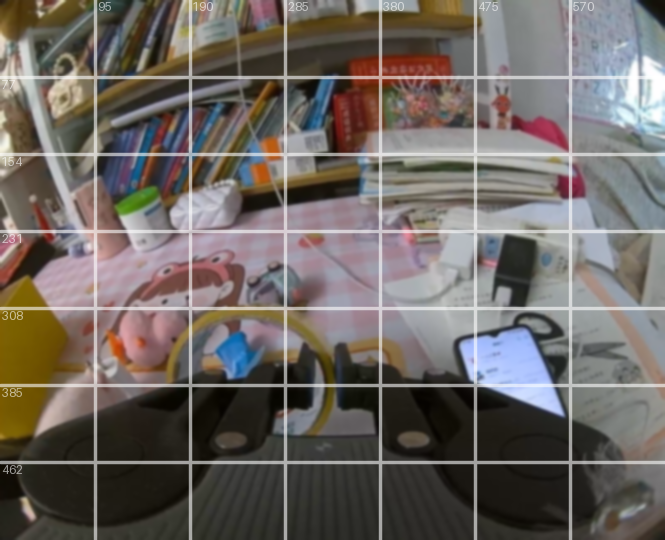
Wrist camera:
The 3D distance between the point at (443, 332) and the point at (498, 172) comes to 217 mm.
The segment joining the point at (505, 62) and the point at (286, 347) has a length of 590 mm.
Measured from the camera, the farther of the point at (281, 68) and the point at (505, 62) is the point at (281, 68).
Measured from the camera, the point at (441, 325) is 283 mm away.
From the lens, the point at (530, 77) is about 621 mm away.
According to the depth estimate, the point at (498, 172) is 326 mm from the camera.
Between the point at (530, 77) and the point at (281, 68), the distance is 727 mm.
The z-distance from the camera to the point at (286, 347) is 298 mm.
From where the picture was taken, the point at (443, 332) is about 275 mm away.
